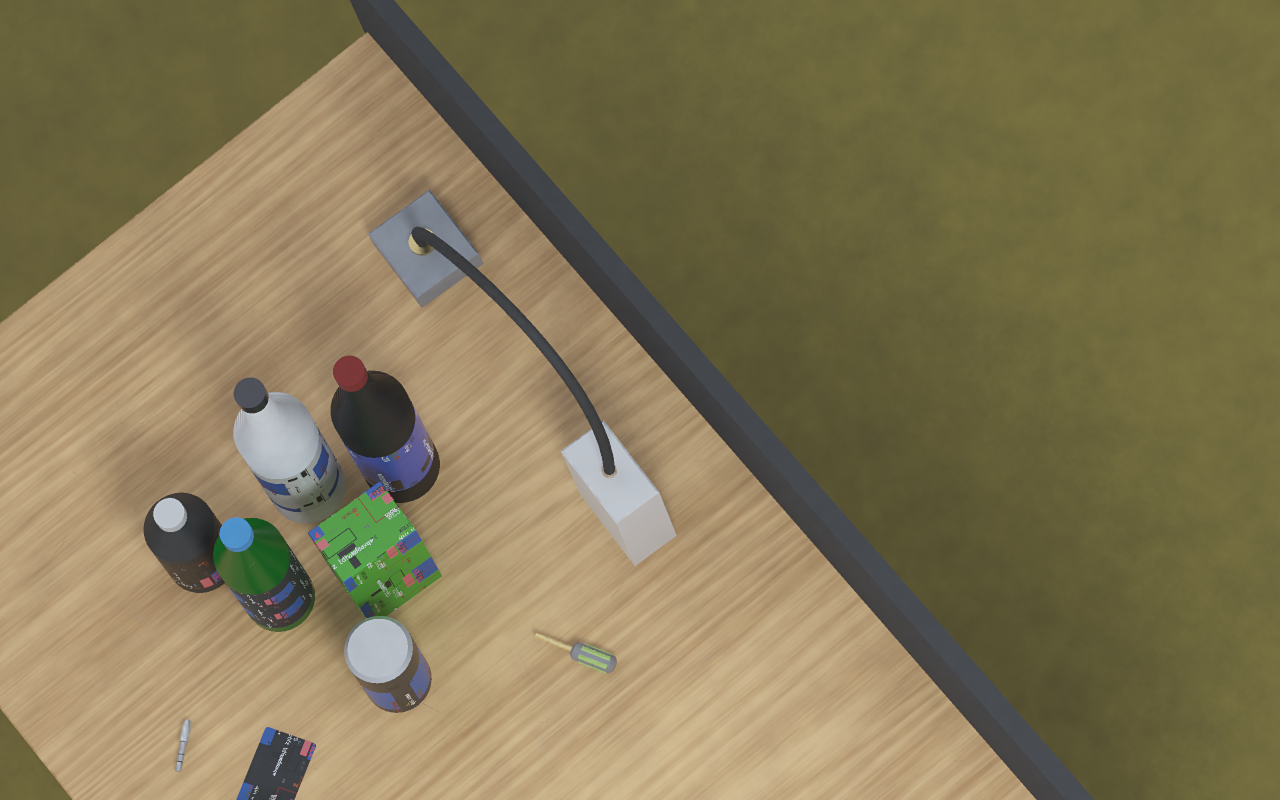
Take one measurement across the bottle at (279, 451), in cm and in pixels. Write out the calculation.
Real size ≈ 7.4 cm
Edges: (251, 469), (317, 428)
Apparent size = √((317 - 251)² + (469 - 428)²) = 78 px
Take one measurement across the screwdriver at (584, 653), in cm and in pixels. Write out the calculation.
Real size ≈ 8.6 cm
Edges: (535, 634), (615, 666)
Apparent size = √((615 - 535)² + (666 - 634)²) = 86 px
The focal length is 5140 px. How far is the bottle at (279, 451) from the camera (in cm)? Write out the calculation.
Depth = focal length × real size / apparent size = 5140 × 7.4 / 78 = 487.6 cm
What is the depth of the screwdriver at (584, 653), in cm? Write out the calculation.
Depth = focal length × real size / apparent size = 5140 × 8.6 / 86 = 514.0 cm
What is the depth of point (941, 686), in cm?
489.1
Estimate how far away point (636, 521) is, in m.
4.881
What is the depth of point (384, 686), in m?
4.874
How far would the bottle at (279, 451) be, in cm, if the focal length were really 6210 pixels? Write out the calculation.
Depth = focal length × real size / apparent size = 6210 × 7.4 / 78 = 589.2 cm
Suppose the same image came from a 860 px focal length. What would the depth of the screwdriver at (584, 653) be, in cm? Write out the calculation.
Depth = focal length × real size / apparent size = 860 × 8.6 / 86 = 86.0 cm
